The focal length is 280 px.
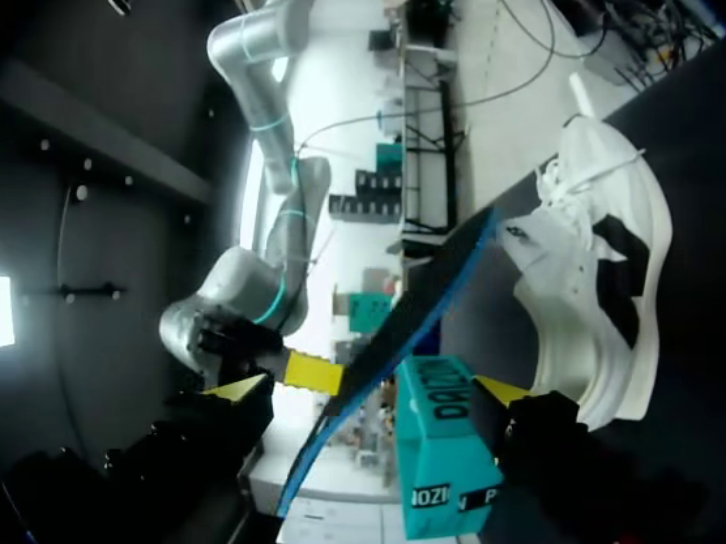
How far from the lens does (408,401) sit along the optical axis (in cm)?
71.9

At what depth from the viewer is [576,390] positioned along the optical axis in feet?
0.51

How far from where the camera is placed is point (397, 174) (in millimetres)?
2806

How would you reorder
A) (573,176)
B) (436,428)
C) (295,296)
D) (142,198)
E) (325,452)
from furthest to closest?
1. (325,452)
2. (142,198)
3. (295,296)
4. (436,428)
5. (573,176)

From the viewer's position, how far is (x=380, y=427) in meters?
3.15

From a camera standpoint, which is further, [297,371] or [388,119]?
[388,119]

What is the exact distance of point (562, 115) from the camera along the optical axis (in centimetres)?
104.1

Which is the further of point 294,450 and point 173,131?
point 294,450

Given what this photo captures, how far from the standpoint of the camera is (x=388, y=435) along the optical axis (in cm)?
276.1

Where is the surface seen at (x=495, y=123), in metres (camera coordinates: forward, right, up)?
(1.927, 1.127, 1.291)

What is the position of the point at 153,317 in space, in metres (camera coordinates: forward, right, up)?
(2.215, -2.166, -0.456)

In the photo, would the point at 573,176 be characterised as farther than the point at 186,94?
No

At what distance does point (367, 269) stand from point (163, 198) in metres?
2.46

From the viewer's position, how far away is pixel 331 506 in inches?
93.18

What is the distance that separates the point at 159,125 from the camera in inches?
77.69

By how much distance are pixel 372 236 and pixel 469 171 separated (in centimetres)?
134.0

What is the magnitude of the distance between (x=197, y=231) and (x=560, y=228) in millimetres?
3633

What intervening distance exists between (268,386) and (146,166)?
2642 mm

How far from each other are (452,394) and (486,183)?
2268 mm

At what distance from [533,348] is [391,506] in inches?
131.45

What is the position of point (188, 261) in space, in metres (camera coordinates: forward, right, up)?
(2.838, -2.092, 0.133)

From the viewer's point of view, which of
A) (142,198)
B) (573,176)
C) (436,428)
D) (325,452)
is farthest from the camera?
(325,452)

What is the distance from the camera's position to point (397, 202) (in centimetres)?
279.8
